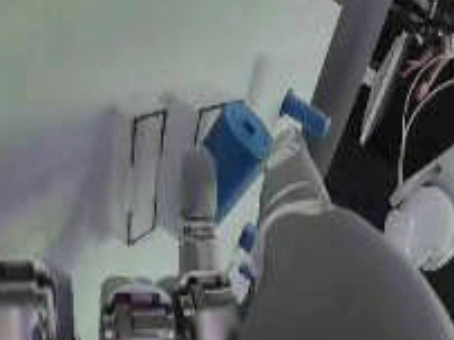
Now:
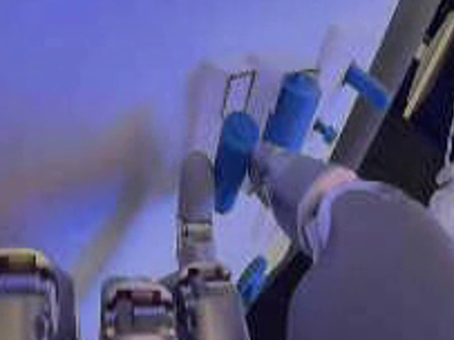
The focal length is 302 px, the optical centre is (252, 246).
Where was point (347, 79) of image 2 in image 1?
[284, 109]
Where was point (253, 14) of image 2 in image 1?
[165, 50]
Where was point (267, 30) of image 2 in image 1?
[183, 65]
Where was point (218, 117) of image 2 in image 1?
[132, 161]
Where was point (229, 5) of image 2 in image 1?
[135, 43]
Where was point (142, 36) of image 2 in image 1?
[39, 84]
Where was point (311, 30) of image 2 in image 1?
[237, 61]
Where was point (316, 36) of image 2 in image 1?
[243, 68]
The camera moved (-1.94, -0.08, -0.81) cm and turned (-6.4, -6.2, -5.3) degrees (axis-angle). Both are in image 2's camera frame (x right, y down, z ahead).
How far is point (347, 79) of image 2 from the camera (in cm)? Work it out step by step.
Same point in image 1: (284, 109)
Lens distortion: too large to triangulate
Depth ~ 24.4 cm
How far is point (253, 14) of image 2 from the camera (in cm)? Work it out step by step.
Same point in image 1: (165, 50)
Lens distortion: too large to triangulate
Depth ~ 12.3 cm
